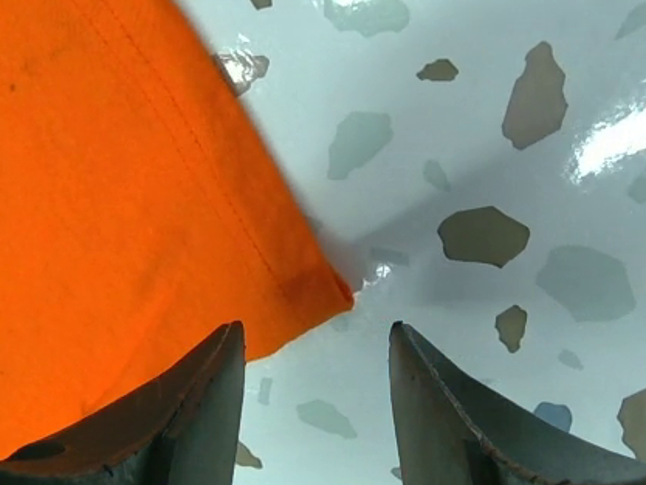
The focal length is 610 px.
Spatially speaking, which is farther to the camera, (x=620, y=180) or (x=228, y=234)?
(x=228, y=234)

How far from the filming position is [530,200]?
0.469 feet

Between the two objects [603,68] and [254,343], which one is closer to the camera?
[603,68]

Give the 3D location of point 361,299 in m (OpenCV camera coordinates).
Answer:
(0.010, 0.016, 0.164)

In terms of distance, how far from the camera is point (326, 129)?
0.15 m

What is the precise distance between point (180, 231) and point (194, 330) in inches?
1.25

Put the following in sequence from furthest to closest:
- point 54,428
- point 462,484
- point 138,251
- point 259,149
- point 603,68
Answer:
point 54,428, point 138,251, point 259,149, point 603,68, point 462,484

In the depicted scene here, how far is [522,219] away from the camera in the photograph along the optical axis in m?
0.14

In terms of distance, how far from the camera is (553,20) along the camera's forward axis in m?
0.13

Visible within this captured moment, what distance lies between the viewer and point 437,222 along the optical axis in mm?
151

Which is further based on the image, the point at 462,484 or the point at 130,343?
the point at 130,343

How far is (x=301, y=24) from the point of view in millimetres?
142

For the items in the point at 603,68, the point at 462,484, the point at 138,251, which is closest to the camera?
the point at 462,484

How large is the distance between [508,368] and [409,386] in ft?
0.18

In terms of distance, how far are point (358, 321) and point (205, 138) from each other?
0.06 metres

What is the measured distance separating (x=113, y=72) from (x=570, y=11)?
0.358 feet

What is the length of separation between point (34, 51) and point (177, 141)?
45 mm

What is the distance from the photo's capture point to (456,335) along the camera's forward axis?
0.16 meters

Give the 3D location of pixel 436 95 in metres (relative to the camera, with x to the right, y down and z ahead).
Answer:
(0.026, -0.033, 0.140)

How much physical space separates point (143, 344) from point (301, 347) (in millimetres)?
52

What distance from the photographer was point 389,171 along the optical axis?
14.9 centimetres

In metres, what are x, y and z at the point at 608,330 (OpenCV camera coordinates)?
(0.070, 0.022, 0.150)

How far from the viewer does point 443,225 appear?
151 millimetres
